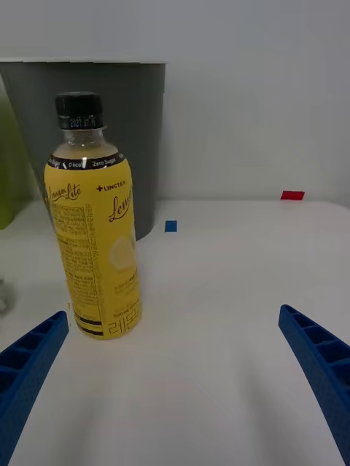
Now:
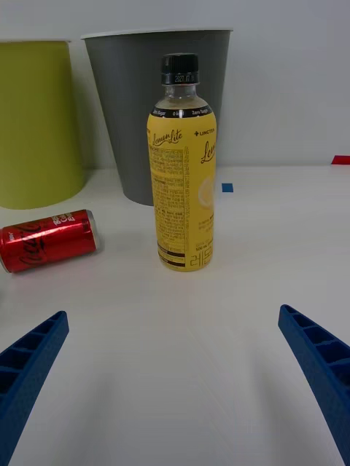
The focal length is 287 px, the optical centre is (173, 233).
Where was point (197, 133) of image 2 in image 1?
[100, 188]
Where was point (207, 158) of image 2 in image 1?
[117, 215]
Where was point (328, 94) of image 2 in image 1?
[274, 131]
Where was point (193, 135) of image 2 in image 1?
[95, 190]
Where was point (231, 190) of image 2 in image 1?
[175, 229]
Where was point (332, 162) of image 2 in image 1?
[281, 197]
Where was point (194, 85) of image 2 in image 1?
[99, 130]
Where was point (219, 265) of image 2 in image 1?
[146, 329]
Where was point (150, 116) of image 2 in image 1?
[47, 165]
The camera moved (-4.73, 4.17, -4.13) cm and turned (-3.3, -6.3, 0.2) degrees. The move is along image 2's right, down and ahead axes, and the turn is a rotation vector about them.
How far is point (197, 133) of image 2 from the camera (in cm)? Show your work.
In image 1: (100, 188)
Lens distortion: small
Corrected for the turn = (100, 188) rotated by (3.3, 6.3, -0.2) degrees = (132, 172)
Shift in x = 132 − 197 = -65 px
Pixels from centre = 132 − 173 = -41 px
Depth = (focal length × move right − pixels from centre × move ahead) ÷ shift = (287 × (-4.73) − (-41) × (-4.13)) ÷ (-65) = (-1357.51 − 169.33) ÷ (-65) = -1526.84 ÷ (-65) = 23.5 cm
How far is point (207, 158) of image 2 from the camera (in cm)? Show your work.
In image 1: (117, 215)
Lens distortion: small
Corrected for the turn = (117, 215) rotated by (3.3, 6.3, -0.2) degrees = (149, 199)
Shift in x = 149 − 207 = -58 px
Pixels from centre = 149 − 173 = -24 px
Depth = (focal length × move right − pixels from centre × move ahead) ÷ shift = (287 × (-4.73) − (-24) × (-4.13)) ÷ (-58) = (-1357.51 − 99.12) ÷ (-58) = -1456.63 ÷ (-58) = 25.1 cm
